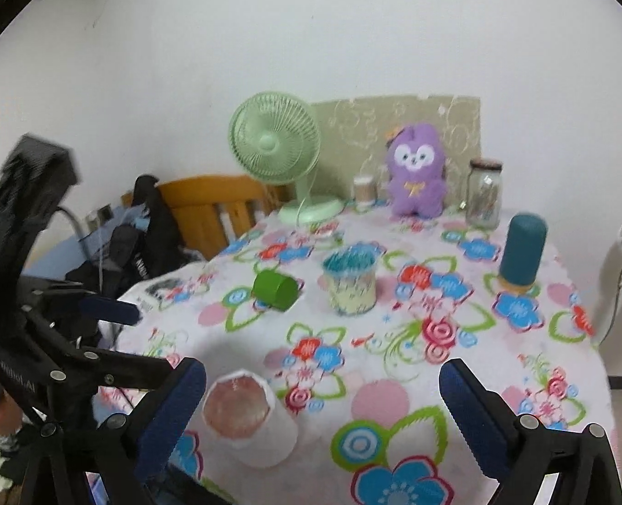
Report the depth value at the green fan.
About 57.3 cm from the camera.
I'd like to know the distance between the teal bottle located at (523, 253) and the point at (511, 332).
That's roughly 11.6 cm.
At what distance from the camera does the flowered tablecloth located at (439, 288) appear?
It's about 38.3 cm away.
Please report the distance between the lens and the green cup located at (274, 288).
Close to 38.6 cm.
